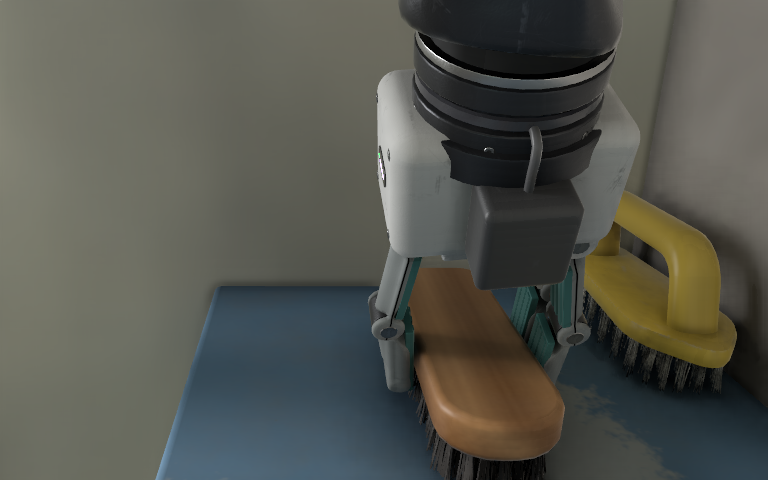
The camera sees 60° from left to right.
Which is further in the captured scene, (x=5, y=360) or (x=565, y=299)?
(x=5, y=360)

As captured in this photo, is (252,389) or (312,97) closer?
(252,389)

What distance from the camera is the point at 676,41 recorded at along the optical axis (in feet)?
1.440

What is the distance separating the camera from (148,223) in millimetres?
446

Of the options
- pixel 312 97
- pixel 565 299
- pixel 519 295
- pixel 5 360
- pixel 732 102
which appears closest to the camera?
pixel 565 299

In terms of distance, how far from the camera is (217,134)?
432 mm

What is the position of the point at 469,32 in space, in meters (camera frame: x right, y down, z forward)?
(0.023, -0.056, 0.181)

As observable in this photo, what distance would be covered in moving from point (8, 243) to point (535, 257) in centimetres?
37.3

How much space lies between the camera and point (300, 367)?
36.5cm

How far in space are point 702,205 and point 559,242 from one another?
0.242m

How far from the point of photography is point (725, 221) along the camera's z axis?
1.267 ft

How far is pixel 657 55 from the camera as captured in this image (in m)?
0.448

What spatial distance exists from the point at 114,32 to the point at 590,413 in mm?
351

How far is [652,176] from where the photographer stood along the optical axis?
46.7 centimetres

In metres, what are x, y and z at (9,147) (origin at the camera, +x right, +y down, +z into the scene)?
(-0.237, -0.059, 0.420)

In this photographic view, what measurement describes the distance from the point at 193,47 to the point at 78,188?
120mm

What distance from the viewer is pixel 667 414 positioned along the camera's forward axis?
33.9cm

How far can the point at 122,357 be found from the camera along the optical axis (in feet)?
1.559

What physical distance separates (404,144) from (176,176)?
0.270 m

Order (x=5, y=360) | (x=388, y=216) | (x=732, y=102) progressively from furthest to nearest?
(x=5, y=360)
(x=732, y=102)
(x=388, y=216)

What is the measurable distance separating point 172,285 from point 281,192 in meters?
0.101

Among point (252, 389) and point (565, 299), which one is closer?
point (565, 299)

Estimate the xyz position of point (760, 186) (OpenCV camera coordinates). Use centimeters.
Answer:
(20.3, -2.9, 35.7)
